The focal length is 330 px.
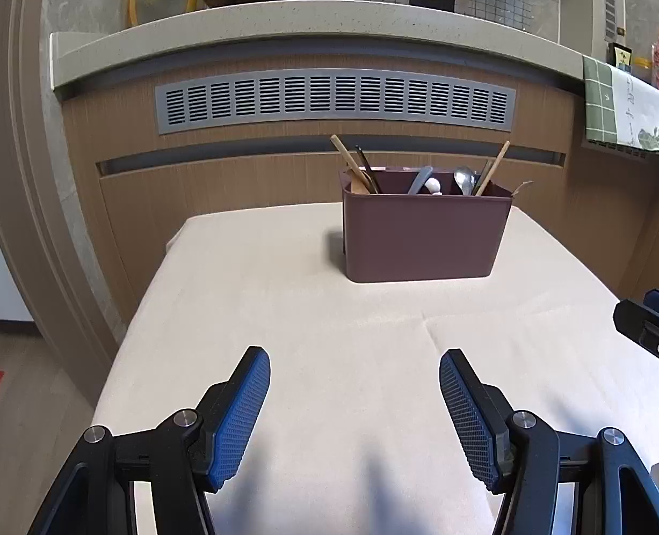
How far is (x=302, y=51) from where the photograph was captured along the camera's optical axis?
40.8 centimetres

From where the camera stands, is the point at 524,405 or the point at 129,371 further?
the point at 129,371

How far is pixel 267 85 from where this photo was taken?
43.0 centimetres

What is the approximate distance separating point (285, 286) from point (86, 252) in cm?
45.1

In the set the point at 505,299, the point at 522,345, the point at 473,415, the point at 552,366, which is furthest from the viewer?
the point at 505,299

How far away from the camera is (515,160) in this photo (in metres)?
0.520

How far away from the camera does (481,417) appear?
0.248ft

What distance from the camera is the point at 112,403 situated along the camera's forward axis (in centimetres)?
22.2

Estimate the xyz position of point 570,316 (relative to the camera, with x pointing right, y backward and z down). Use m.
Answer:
(0.269, -0.297, 0.057)

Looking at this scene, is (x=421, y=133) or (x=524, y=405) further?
(x=421, y=133)

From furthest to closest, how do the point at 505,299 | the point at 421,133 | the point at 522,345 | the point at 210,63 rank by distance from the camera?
the point at 421,133, the point at 210,63, the point at 505,299, the point at 522,345

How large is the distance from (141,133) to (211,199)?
0.557 ft

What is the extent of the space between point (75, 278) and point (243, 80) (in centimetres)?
44.3

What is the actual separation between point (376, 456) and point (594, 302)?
13.08 inches

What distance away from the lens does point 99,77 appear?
0.379 metres

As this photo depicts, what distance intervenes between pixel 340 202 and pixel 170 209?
11.61 inches

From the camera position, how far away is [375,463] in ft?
0.630

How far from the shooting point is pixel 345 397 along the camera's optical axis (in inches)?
9.46

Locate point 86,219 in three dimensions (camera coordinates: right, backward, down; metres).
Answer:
(-0.471, -0.506, -0.090)

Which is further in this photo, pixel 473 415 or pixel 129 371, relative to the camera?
pixel 129 371

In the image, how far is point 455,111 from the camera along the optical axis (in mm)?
466

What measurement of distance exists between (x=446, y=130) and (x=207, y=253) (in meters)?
0.412

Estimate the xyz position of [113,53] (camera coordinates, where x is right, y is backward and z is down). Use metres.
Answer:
(-0.338, -0.343, -0.322)
